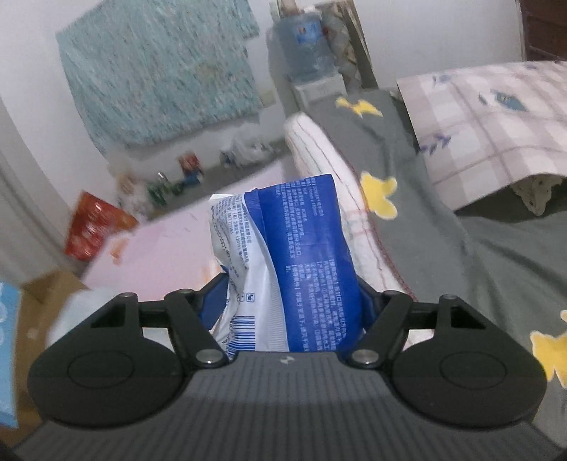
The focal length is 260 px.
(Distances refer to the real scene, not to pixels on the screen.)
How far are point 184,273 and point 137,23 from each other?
1.63 metres

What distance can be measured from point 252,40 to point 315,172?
1.43 m

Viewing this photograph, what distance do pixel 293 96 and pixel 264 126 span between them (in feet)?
0.88

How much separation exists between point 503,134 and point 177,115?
1.70 meters

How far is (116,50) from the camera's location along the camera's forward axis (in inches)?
45.51

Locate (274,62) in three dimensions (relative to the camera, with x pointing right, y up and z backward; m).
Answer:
(-0.078, 0.938, -1.401)

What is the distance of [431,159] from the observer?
0.911 feet

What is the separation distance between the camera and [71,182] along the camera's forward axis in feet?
4.09

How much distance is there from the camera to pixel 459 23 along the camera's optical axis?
3.860ft

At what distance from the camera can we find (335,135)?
0.35m

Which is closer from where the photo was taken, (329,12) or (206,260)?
(206,260)

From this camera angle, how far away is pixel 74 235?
46.68 inches

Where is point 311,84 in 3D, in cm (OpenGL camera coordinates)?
(13.1, 72.3, -130.3)

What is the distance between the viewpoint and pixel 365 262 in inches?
7.64

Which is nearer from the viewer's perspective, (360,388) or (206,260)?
(360,388)

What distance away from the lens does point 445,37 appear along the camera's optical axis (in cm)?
125.6

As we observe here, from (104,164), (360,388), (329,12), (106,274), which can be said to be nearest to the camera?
(360,388)

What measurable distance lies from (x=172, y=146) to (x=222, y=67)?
63.0 cm

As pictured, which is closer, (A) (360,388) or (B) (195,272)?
(A) (360,388)

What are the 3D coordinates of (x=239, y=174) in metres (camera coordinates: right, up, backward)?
(-0.311, 0.281, -1.672)

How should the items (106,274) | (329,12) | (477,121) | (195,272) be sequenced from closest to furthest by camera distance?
(477,121)
(195,272)
(106,274)
(329,12)

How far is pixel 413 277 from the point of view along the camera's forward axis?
173mm

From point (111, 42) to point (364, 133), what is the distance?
1.76 meters
